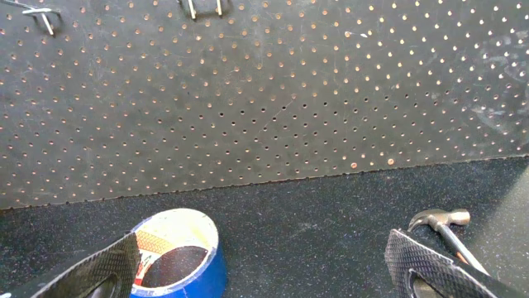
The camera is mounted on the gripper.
(1) Reading the scene right to left like a line of text, which comes first, the hammer at (436, 218) or the blue tape roll at (202, 285)?
(1) the hammer
(2) the blue tape roll
Solution: (1)
(2) If this picture were projected onto a screen, which side would the hammer at (436, 218) be on for the audience in front: right or left?
(1) right
(2) left
Solution: (1)
(3) Working up from the photo's lower edge, would the blue tape roll at (202, 285) be met sooner than the hammer at (436, 218)?
(1) no
(2) yes
Solution: (2)
(4) If the photo were flipped upside down, which of the hammer at (436, 218) or the blue tape roll at (202, 285) would end up nearer the bottom edge?
(1) the hammer
(2) the blue tape roll
Solution: (1)
